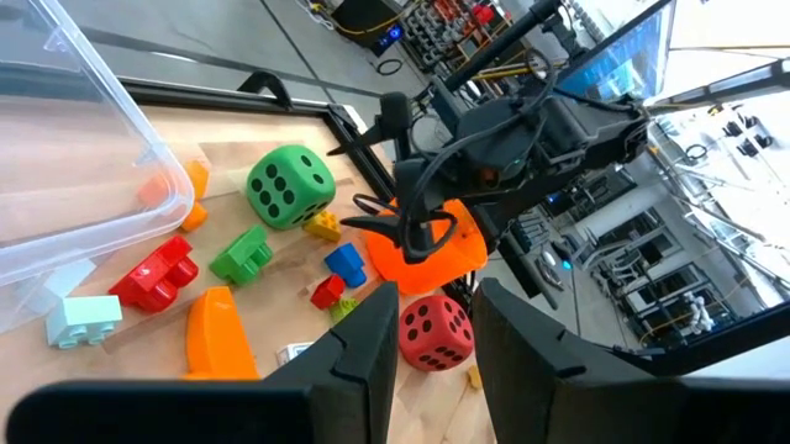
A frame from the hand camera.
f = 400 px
Someone faces the lens and wants the red block @ (146,289). Starting from the green die @ (289,180), which way should they reach, their right or left?

Right.

If the red block @ (146,289) gets picked up only if it is not farther from the camera than the green die @ (289,180), does the red block @ (146,289) get picked up?

Yes.

For the shortest reach from an image edge to the red block @ (146,289), should the arm enter from the right or left edge?

Left.

Relative to the green die @ (289,180), which way, left or right in the camera view, is the gripper's sideways misalignment?

Right.

After a quarter turn clockwise of the image, which of the red block @ (146,289) or the green die @ (289,180) lies closer to the right edge?

The green die.

